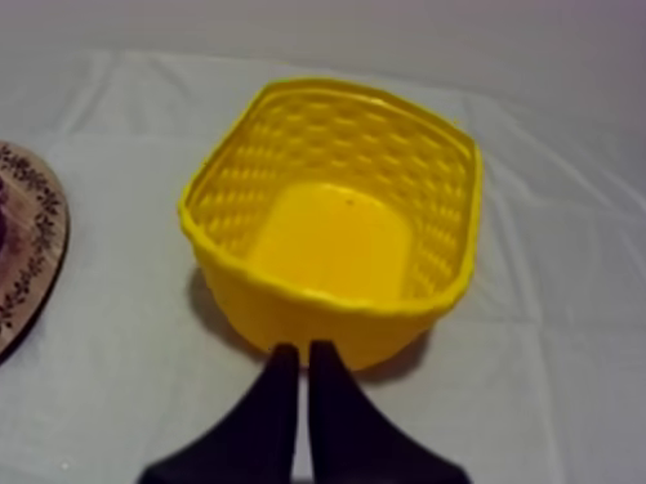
> Let me check the distance from point 601,300 to point 276,332. Use cm. No need to be exact.
Point 601,300 and point 276,332 are 32 cm apart.
> How much extra depth does point 146,25 have over point 384,211? Use cm. No need to be exact.
Along the optical axis, point 146,25 is offset behind point 384,211 by 13 cm.
> What's the spatial distance between point 234,343 and point 59,358? Use cm. No need to be exact.
Measured point to point, point 234,343 and point 59,358 are 13 cm apart.
> Tell me if point 276,332 is farther away than point 601,300. Reply YES or NO.
NO
> i need the depth for point 83,95
Use cm. No need to be exact.
In camera coordinates, point 83,95 has a depth of 52 cm.
> Can you tell how far point 234,343 is from the camera? Use cm. No need to be exact.
By my estimate, point 234,343 is 35 cm from the camera.
